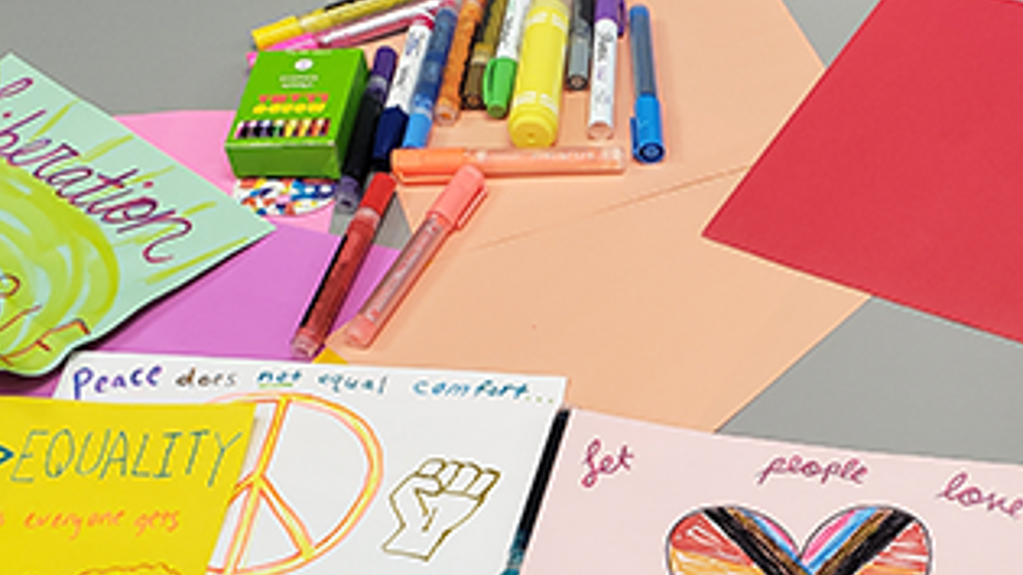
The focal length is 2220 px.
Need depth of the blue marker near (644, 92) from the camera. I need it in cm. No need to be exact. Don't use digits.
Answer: One hundred forty-two centimetres
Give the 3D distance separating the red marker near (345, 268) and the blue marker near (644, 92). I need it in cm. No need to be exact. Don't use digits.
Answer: Twenty-three centimetres
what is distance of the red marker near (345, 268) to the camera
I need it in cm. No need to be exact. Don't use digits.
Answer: One hundred thirty-three centimetres
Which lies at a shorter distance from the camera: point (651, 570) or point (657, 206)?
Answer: Point (651, 570)
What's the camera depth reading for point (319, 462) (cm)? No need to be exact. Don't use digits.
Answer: One hundred twenty-five centimetres
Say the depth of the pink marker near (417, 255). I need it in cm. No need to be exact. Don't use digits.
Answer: One hundred thirty-four centimetres
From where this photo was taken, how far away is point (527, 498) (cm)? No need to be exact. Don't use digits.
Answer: One hundred twenty-two centimetres
